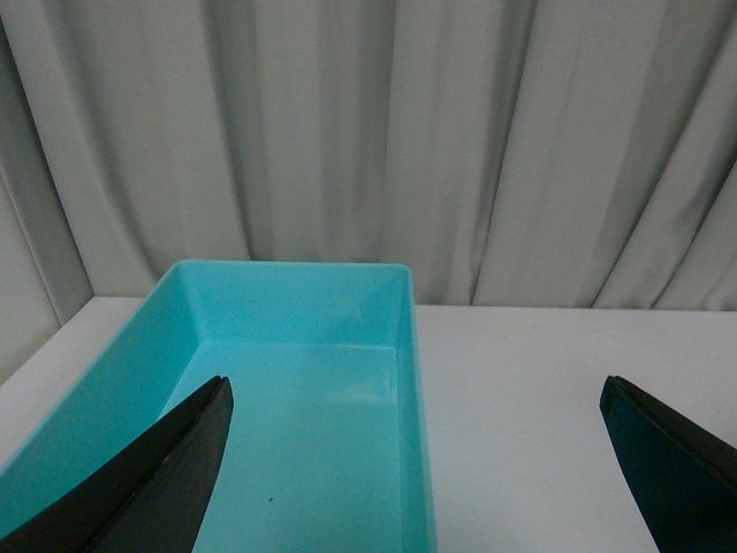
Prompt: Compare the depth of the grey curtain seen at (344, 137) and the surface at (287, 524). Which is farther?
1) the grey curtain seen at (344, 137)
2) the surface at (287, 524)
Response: 1) the grey curtain seen at (344, 137)

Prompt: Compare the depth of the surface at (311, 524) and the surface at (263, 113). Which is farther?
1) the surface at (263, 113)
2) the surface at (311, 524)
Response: 1) the surface at (263, 113)

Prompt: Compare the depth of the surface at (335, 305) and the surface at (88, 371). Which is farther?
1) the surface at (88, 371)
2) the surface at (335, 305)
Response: 2) the surface at (335, 305)

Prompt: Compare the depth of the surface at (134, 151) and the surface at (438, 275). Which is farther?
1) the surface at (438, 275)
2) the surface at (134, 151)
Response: 1) the surface at (438, 275)

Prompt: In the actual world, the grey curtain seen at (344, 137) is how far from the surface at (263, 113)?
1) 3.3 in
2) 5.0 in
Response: 1) 3.3 in

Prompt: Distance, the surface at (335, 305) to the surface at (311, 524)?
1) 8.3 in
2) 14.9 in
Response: 1) 8.3 in

